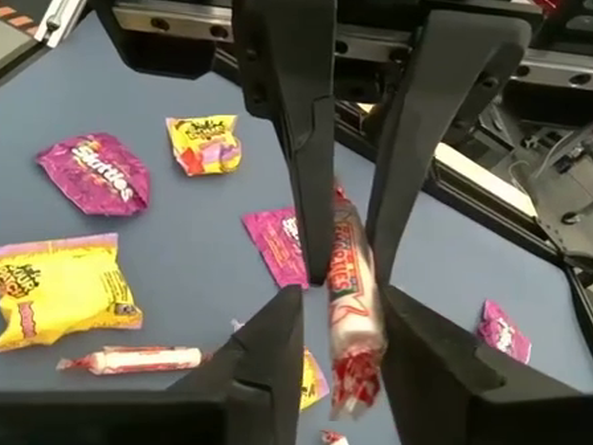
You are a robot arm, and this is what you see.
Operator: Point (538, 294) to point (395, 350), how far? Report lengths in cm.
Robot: 58.3cm.
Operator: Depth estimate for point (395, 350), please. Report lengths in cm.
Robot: 8.7cm.
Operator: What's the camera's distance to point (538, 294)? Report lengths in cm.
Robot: 57.6cm.
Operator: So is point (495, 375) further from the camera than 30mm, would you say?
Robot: Yes.
